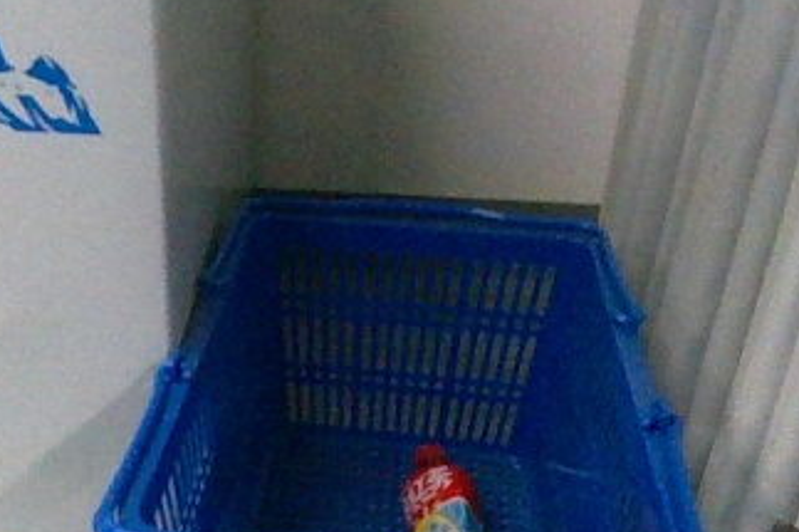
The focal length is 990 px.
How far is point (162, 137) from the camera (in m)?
0.620
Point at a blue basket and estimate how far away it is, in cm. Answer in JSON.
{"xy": [367, 327], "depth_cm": 93.3}
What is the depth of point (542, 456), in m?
0.875
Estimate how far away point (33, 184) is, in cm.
63.4
